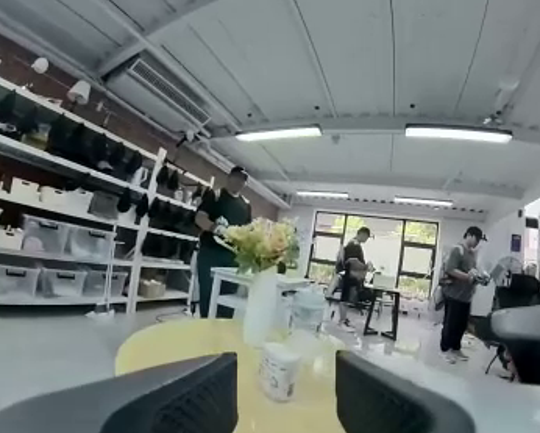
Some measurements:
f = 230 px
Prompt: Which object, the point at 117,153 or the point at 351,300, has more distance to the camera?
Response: The point at 351,300 is deeper.

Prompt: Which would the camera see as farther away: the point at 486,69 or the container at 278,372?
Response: The point at 486,69 is further away.

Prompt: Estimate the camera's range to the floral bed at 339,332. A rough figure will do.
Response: This photo doesn't show any floral bed.

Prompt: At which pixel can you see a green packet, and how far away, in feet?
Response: I don't see a green packet.

